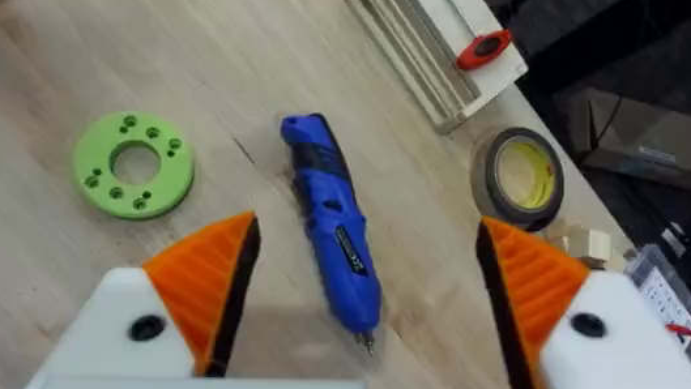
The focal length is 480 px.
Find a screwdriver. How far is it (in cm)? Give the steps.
Position in the image: (331, 230)
Endpoints: (301, 114), (373, 348)
Apparent size = sqrt((373 - 301)^2 + (348 - 114)^2) = 245 px
True size ≈ 22.6 cm
Depth = focal length * true size / apparent size = 480 * 22.6 / 245 = 44.3 cm
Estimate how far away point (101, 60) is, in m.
0.408
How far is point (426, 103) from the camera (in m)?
0.512
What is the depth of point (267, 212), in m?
0.438
